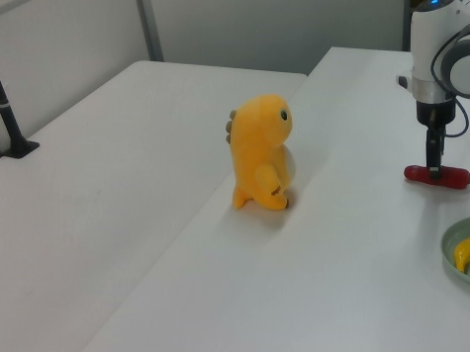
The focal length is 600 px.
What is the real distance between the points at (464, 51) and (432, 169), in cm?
30.1
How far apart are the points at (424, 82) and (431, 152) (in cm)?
14.0
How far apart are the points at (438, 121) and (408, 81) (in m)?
0.097
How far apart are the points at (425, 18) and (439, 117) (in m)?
0.198
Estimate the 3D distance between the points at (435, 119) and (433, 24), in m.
0.191
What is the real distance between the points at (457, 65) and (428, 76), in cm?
12.7
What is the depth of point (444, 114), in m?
1.153
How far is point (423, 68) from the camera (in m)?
1.101
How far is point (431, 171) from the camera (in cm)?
122.0
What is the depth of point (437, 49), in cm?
106.3
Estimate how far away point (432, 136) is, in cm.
117.5
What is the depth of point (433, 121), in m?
1.162
